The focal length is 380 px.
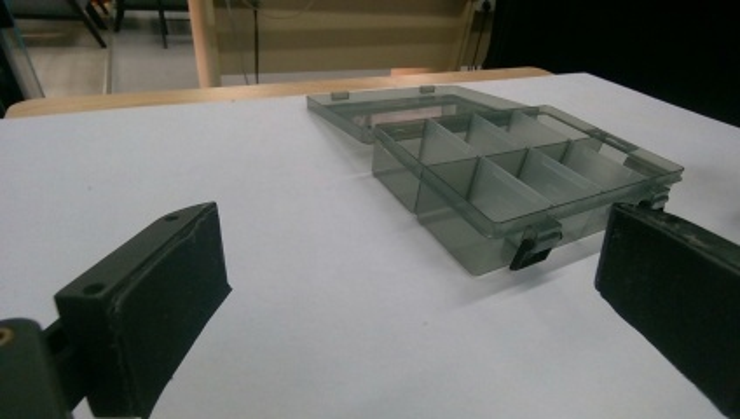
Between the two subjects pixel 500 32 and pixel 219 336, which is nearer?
pixel 219 336

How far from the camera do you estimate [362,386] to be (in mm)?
162

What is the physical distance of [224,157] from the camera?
0.988ft

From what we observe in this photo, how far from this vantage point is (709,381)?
0.066 m

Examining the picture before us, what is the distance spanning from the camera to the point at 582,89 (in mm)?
565

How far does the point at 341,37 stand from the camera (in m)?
1.598

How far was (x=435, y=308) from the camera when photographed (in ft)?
0.657

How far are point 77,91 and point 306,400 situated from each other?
2.545 m

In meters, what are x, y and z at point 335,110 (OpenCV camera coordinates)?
(-0.033, -0.102, 0.394)

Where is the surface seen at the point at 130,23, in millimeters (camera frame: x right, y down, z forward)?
(-2098, -1633, 3304)

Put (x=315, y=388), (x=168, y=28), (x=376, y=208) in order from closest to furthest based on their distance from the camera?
(x=315, y=388), (x=376, y=208), (x=168, y=28)

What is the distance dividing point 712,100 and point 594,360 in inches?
41.52

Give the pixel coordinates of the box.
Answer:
(513,170)

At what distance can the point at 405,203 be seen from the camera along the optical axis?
0.874 ft

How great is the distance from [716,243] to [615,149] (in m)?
0.288

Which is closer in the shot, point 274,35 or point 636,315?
point 636,315

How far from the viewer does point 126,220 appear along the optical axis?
0.750ft

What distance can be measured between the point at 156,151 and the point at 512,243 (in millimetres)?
271
